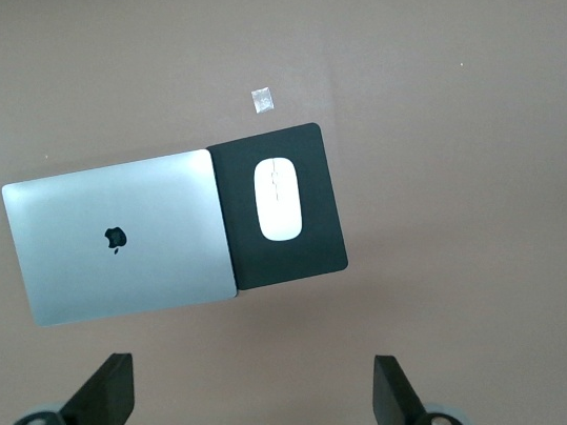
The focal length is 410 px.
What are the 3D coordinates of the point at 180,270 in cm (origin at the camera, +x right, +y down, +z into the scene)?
(-14.3, 8.1, 56.4)

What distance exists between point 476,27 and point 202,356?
0.584 m

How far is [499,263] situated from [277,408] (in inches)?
14.90

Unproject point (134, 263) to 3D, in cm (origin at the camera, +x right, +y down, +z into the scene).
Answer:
(-20.8, 7.1, 56.4)

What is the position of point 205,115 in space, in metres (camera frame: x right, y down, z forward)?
(-0.105, -0.132, 0.550)

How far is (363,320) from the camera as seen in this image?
1.896 ft

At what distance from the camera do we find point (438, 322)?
57.4 cm

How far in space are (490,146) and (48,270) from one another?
63.3 cm

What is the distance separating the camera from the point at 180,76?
54.5 centimetres

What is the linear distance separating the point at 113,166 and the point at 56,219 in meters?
0.111

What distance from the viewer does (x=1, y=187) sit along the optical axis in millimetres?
574

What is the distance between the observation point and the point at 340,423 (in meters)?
0.599

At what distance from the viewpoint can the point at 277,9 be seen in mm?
530

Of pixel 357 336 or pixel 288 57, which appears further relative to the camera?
pixel 357 336

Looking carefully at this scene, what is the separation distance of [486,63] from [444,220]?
0.694 feet

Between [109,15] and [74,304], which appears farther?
[74,304]

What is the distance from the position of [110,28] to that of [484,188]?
547 millimetres

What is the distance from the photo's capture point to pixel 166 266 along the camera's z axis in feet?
1.849

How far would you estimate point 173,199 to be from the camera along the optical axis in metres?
0.552

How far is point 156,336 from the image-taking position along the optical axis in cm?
59.2

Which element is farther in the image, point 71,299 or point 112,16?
point 71,299
